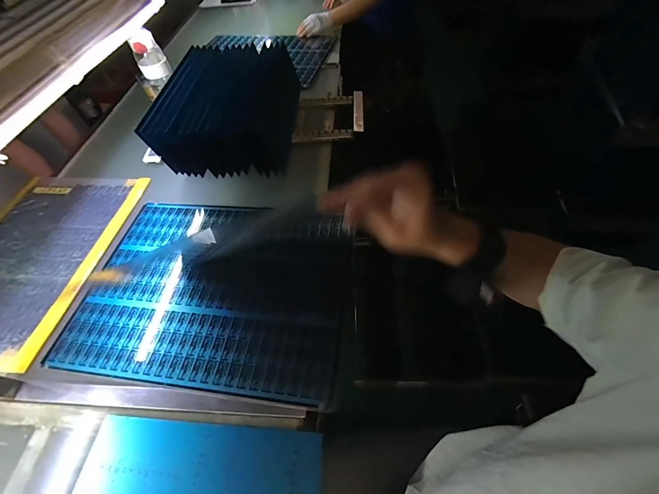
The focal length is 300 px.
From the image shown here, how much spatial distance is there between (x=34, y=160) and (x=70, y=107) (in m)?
0.405

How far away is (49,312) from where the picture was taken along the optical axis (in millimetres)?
574

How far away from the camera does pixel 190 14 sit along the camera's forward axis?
1447 millimetres

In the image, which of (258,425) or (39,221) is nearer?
(258,425)

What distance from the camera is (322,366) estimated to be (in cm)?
48.5

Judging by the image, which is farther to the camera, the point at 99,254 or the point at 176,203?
the point at 176,203

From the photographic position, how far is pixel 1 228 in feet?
2.399

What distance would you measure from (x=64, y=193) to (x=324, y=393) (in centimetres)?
84.3

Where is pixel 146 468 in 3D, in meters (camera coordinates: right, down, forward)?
(-0.259, 0.313, 0.423)

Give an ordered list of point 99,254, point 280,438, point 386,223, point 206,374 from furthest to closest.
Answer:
point 99,254
point 206,374
point 280,438
point 386,223

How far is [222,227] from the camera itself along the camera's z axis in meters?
0.671

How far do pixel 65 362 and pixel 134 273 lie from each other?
18.4 centimetres

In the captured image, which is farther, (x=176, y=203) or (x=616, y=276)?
(x=176, y=203)

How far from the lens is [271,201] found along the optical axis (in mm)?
752

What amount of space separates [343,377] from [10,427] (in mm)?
751

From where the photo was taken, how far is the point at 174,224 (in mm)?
684

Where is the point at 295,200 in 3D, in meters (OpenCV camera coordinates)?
(-0.083, -0.115, 0.742)

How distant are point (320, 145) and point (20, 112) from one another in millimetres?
582

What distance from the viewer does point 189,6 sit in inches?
56.59

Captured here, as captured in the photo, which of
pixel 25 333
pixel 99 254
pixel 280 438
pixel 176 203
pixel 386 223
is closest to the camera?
pixel 386 223

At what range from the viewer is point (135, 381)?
489 mm

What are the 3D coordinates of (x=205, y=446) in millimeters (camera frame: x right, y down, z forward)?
(-179, 288, 431)

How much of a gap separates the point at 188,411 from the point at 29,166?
155.8 cm
